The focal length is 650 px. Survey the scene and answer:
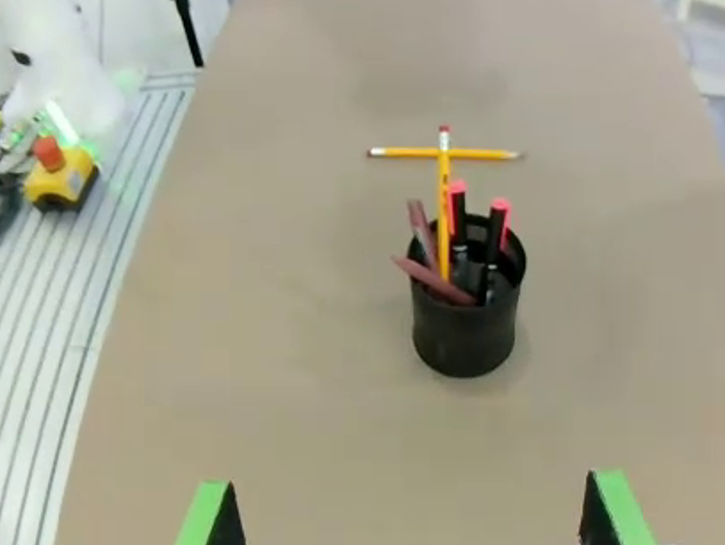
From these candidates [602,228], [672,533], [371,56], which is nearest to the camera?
[672,533]

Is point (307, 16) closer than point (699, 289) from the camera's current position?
No

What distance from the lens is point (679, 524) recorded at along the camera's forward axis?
1.309 ft

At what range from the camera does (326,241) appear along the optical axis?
590 millimetres

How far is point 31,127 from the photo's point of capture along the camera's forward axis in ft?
2.883

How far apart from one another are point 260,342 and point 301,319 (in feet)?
0.130

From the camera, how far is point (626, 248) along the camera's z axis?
54.9 cm

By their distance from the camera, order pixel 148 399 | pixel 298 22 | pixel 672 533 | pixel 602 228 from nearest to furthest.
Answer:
pixel 672 533, pixel 148 399, pixel 602 228, pixel 298 22

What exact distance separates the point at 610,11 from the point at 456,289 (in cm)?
55.9

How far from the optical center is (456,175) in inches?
24.46

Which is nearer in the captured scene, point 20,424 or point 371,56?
point 20,424

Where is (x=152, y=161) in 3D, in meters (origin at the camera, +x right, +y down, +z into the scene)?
(-0.302, -0.161, 0.890)

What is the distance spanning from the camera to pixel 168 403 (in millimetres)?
507

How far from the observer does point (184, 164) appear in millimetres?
674

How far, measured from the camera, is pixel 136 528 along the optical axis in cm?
44.5

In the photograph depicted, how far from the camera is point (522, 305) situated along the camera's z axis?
52.5 centimetres

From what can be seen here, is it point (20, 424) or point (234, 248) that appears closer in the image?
point (234, 248)

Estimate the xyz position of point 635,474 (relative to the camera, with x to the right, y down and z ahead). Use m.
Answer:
(0.198, 0.147, 0.427)

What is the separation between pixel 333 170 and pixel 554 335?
0.905 feet

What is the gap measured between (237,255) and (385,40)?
1.182 ft

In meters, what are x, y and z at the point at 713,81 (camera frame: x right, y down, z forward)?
(1.314, -0.747, 2.130)

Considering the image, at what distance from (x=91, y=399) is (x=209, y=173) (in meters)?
0.265

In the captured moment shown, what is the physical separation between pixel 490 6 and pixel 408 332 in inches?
20.09
